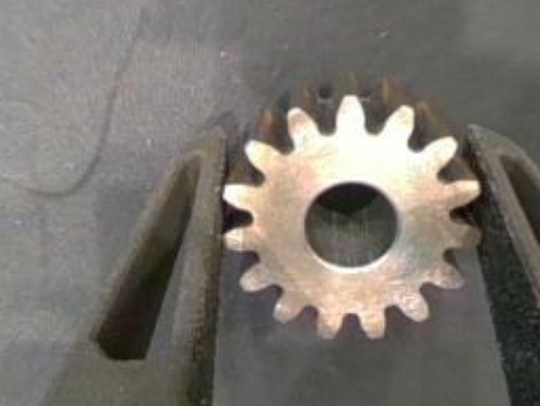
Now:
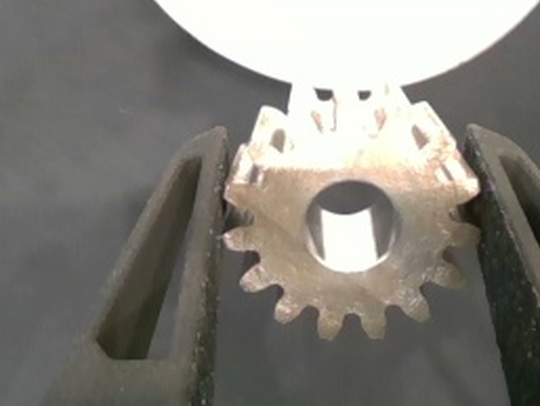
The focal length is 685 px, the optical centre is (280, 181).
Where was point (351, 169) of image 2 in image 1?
moved
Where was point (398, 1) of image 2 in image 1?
out of view
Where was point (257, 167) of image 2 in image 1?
moved
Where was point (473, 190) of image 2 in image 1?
on the gripper
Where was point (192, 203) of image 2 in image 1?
on the gripper
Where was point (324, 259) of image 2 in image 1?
moved
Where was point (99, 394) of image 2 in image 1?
on the gripper
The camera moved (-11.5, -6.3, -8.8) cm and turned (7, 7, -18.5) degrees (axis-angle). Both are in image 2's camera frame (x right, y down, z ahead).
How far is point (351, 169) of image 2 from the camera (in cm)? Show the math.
Match in image 1: it moved, so can't triangulate
Estimated depth ≈ 10.7 cm
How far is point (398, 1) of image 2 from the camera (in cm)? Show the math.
Match in image 1: out of view, so can't triangulate
Estimated depth ≈ 19.7 cm
